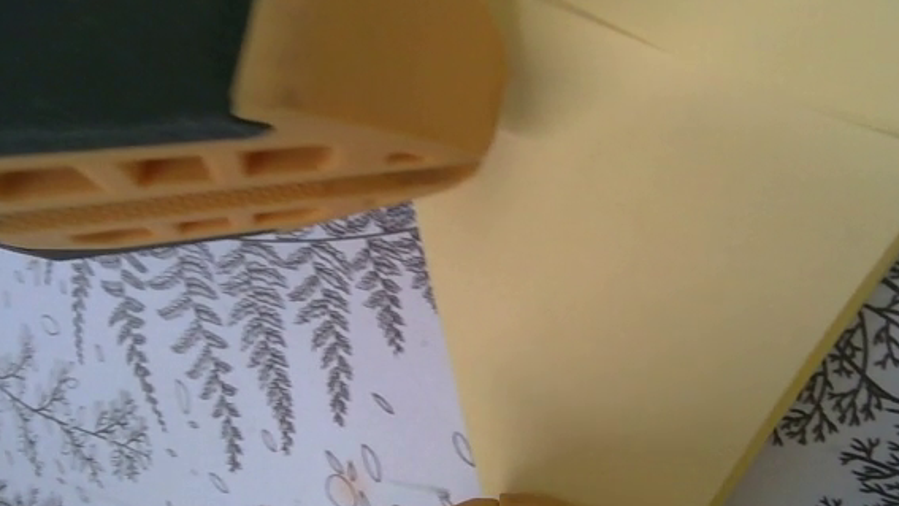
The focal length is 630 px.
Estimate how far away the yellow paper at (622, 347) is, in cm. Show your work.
Physical size ~ 5.9 cm
Edges: (566, 498), (723, 84)
Apparent size = sqrt((723 - 566)**2 + (498 - 84)**2) = 443 px
Depth = focal length * physical size / apparent size = 630 * 5.9 / 443 = 8.4 cm
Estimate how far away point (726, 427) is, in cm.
7.7
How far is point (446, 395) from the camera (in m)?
0.103
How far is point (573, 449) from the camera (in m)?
0.088
